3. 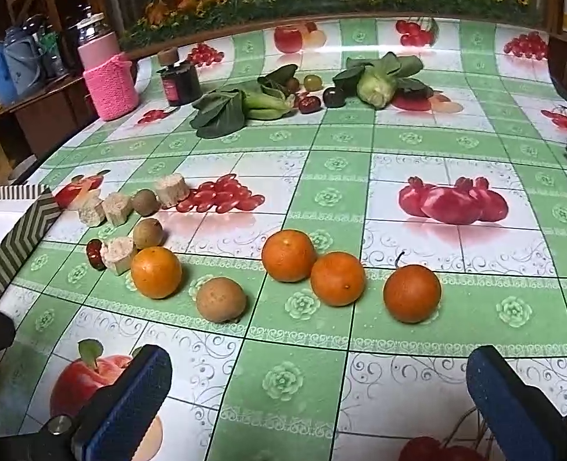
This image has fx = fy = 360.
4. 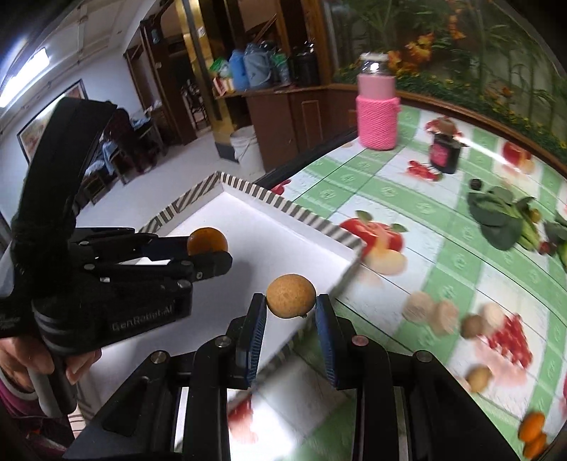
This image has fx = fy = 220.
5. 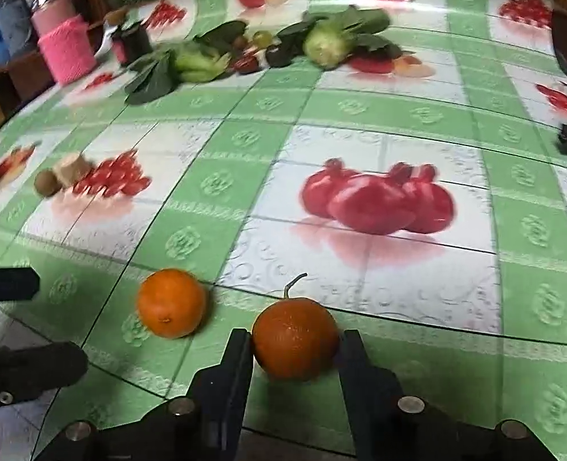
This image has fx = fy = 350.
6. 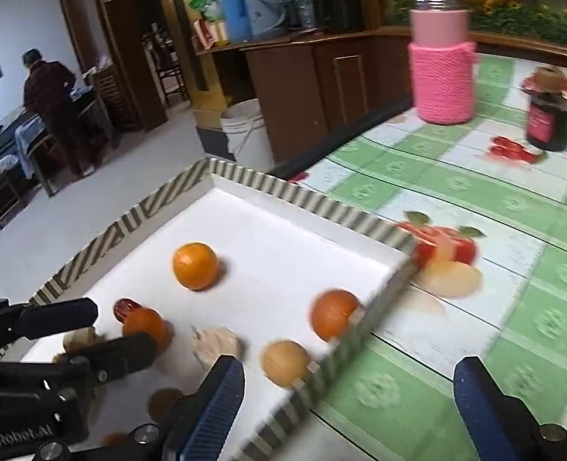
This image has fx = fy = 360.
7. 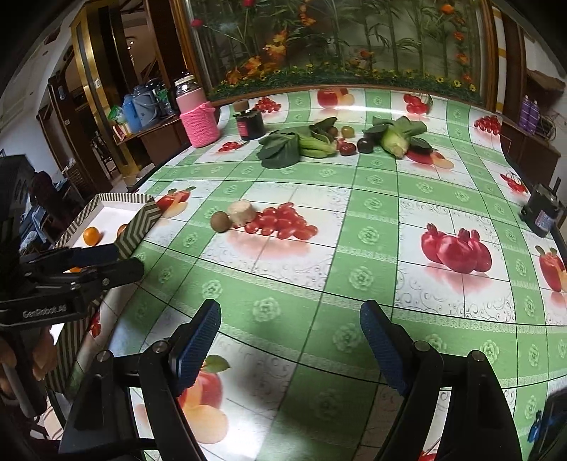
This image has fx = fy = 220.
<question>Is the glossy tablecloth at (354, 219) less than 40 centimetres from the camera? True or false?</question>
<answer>True</answer>
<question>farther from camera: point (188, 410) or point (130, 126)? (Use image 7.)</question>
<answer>Point (130, 126)</answer>
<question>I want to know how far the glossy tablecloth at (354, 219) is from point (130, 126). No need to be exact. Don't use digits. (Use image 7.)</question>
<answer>One hundred ninety-seven centimetres</answer>
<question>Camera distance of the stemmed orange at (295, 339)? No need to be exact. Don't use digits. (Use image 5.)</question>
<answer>Eleven centimetres</answer>
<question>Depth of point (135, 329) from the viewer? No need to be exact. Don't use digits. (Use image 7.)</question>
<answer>Seventeen centimetres</answer>
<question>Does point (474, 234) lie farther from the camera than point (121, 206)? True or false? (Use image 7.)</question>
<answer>False</answer>
